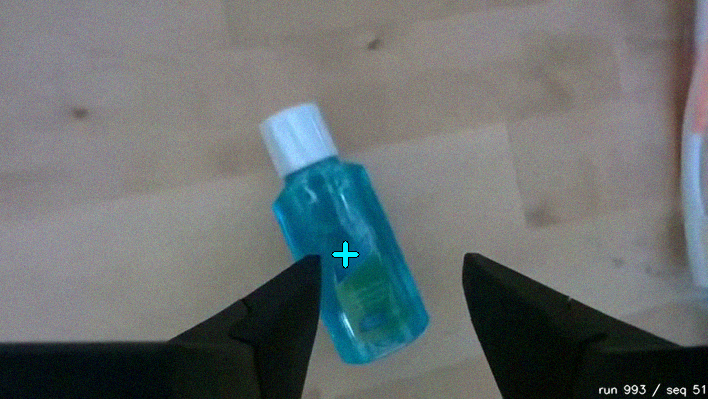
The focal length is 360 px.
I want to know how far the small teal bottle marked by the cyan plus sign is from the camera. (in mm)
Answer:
Roughly 124 millimeters
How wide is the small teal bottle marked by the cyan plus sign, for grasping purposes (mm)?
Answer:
Roughly 37 millimeters
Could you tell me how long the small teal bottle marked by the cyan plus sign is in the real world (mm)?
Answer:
Roughly 97 millimeters
